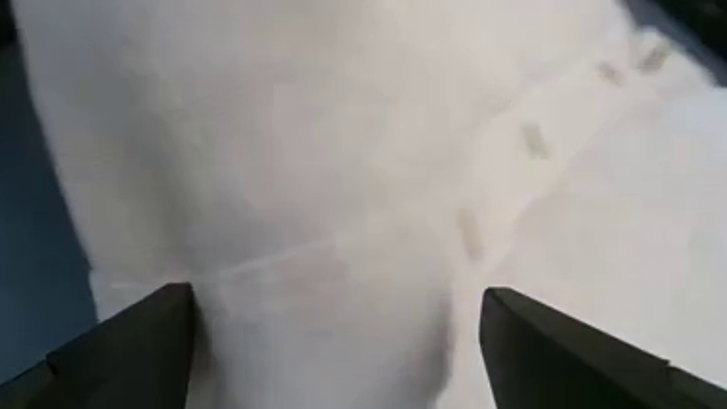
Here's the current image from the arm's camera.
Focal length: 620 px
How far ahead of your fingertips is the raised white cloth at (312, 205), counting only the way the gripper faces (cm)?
1.0 centimeters
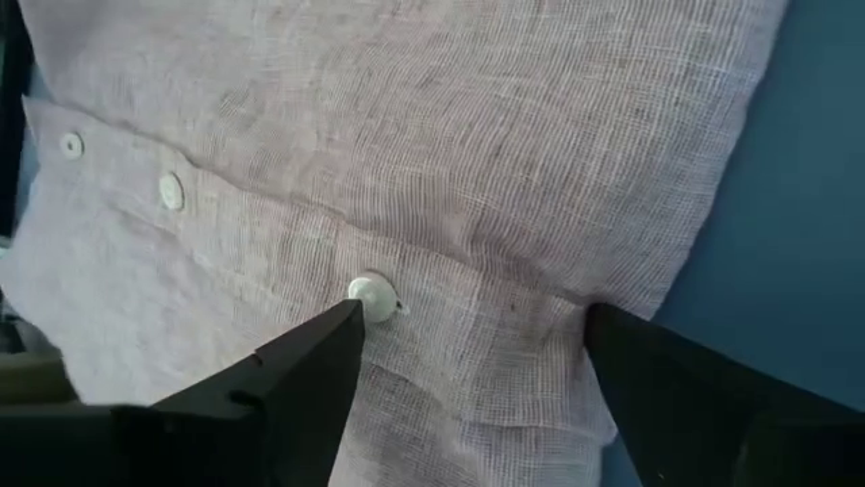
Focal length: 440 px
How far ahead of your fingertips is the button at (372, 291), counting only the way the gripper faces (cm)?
0.8 centimeters
